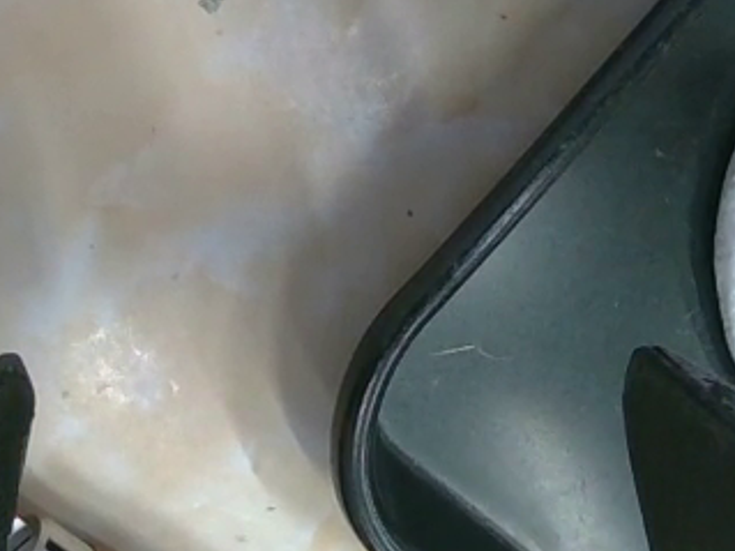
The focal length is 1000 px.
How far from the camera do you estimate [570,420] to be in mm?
228

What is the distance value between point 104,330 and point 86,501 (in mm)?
34

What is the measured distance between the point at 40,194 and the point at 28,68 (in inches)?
0.82

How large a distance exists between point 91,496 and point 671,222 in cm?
13.4

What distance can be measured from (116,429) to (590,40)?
0.387ft

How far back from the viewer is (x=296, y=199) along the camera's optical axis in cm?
18.1

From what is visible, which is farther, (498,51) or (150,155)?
(498,51)

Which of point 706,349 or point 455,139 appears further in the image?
point 706,349

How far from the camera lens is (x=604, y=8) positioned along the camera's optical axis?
196 millimetres

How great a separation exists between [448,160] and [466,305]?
0.103 ft

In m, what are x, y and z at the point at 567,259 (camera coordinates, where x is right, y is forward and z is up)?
(0.042, 0.213, 0.004)

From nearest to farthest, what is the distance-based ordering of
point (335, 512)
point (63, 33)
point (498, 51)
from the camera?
point (63, 33) → point (498, 51) → point (335, 512)

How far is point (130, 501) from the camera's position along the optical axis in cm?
18.7

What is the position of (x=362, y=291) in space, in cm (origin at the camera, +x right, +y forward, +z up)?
(-0.1, 19.4, -0.3)

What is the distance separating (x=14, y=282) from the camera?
0.164 metres

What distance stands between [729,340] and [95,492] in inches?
5.77

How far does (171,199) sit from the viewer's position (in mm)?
171

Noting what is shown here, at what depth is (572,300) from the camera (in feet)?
0.711

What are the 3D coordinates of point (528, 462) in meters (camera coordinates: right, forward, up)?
(0.036, 0.227, -0.042)

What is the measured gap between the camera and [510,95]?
0.633 ft

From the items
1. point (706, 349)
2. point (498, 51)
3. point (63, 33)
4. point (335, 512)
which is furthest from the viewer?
point (706, 349)

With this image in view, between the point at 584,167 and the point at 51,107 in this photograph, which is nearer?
the point at 51,107

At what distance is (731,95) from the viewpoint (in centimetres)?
21.6
